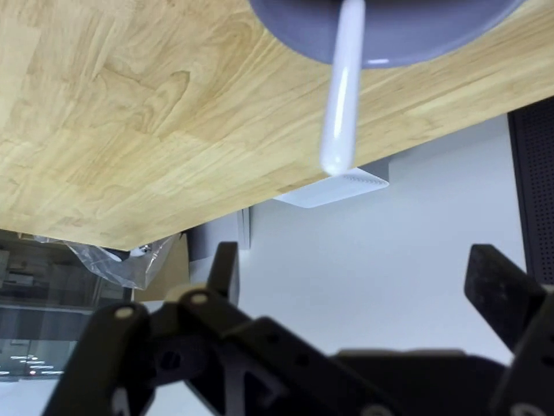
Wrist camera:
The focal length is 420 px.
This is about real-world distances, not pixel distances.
The estimated distance from pixel (x=283, y=45) to pixel (x=15, y=294) is 523.1 centimetres.
The estimated distance from pixel (x=221, y=25) to pixel (x=405, y=184) is 92.7 centimetres.
The estimated distance from pixel (x=183, y=190) to pixel (x=178, y=241) is 128.3 centimetres.
Between pixel (x=221, y=25) and pixel (x=178, y=241), the greater distance from the camera belongs to pixel (x=178, y=241).
The depth at pixel (x=283, y=45) is 34.3 centimetres.
